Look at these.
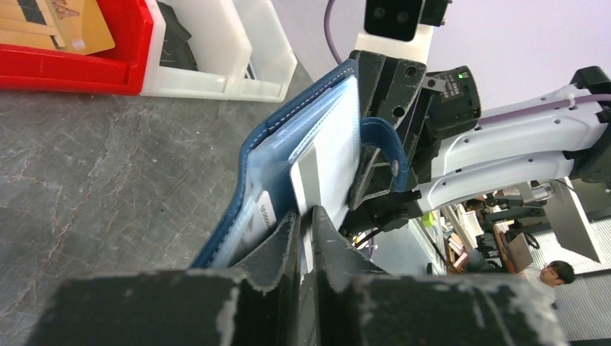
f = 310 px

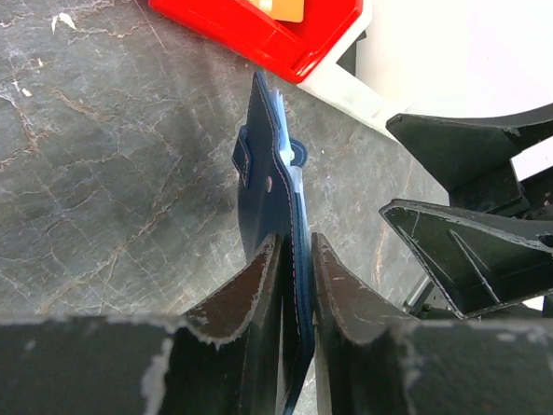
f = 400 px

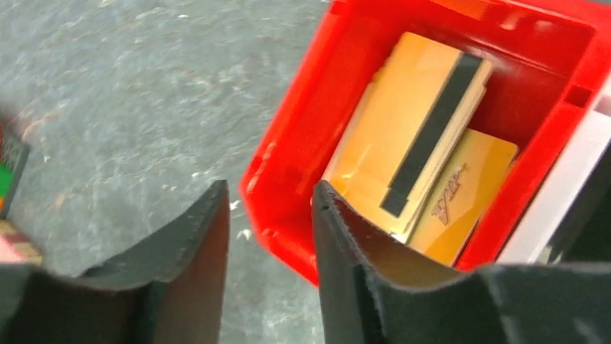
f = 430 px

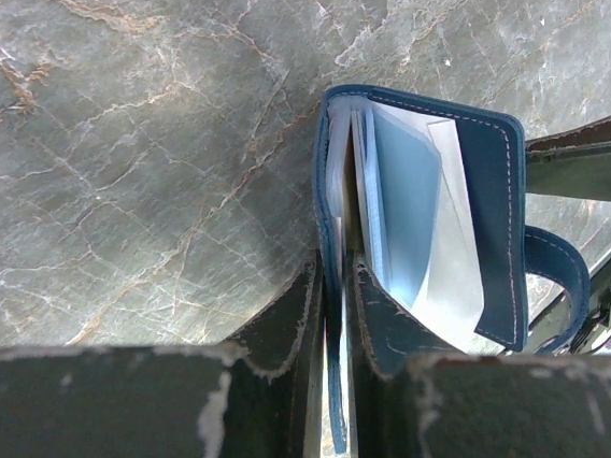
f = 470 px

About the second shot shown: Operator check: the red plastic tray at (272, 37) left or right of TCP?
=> left
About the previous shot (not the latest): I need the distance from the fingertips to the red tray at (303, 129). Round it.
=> about 9 centimeters
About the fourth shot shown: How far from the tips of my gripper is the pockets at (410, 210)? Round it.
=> about 3 centimeters
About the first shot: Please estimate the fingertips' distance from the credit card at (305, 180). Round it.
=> about 2 centimeters
